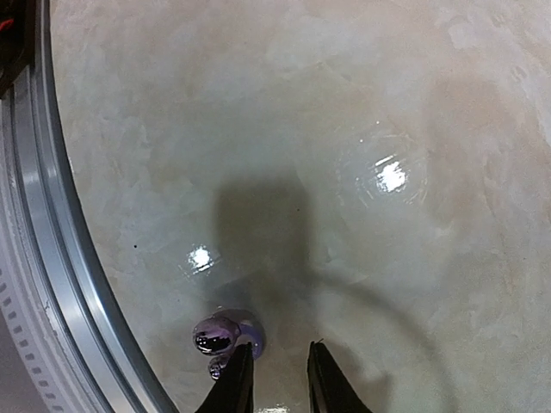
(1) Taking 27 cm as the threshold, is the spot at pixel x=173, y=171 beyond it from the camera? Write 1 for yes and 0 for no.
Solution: 0
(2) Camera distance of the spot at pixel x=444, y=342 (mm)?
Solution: About 99 mm.
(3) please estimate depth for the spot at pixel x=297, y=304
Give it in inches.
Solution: About 4.3 in.
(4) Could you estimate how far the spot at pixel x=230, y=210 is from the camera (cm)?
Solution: About 11.4 cm.
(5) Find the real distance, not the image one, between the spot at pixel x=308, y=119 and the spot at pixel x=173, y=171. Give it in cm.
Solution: About 6.0 cm.
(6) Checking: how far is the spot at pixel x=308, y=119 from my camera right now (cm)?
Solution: About 10.9 cm.
